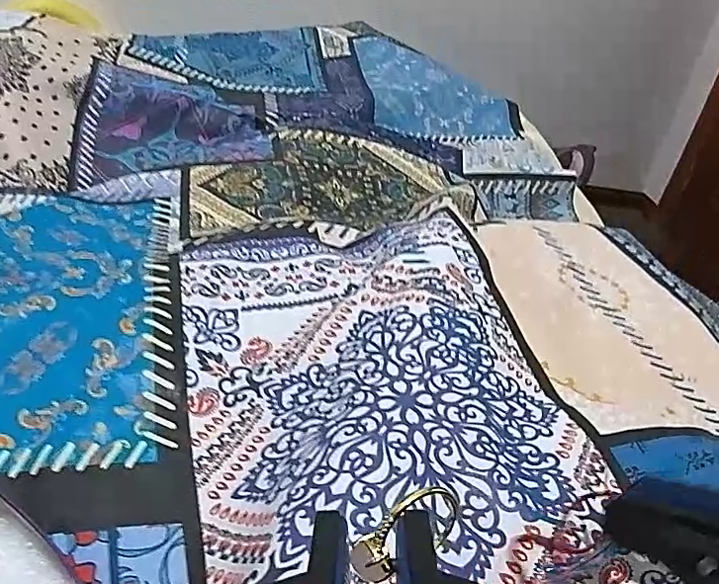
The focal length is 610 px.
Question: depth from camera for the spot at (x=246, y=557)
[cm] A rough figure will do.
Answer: 18 centimetres from the camera.

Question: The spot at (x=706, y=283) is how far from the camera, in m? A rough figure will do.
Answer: 1.90 metres.

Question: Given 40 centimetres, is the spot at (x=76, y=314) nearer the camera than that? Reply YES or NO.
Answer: YES

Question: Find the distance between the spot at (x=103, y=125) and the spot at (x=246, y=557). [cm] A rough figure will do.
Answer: My estimate is 50 centimetres.

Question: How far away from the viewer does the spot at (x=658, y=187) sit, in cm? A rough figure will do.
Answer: Estimated at 218 centimetres.

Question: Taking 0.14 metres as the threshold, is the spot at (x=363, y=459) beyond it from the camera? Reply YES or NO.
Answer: YES

